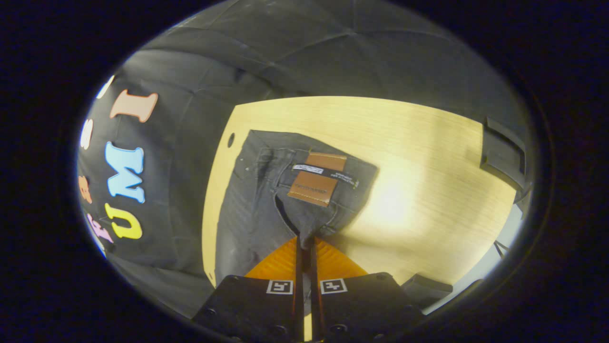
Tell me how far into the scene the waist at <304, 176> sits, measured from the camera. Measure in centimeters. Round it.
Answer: The camera's distance to the waist at <304, 176> comes out to 18 cm.
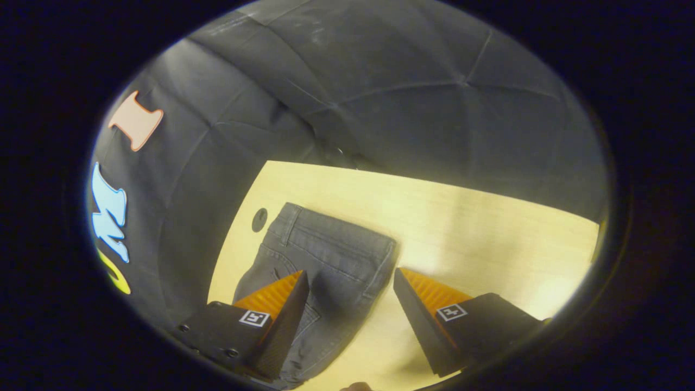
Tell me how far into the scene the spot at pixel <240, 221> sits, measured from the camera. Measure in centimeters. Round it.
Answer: The camera's distance to the spot at pixel <240, 221> comes out to 37 cm.
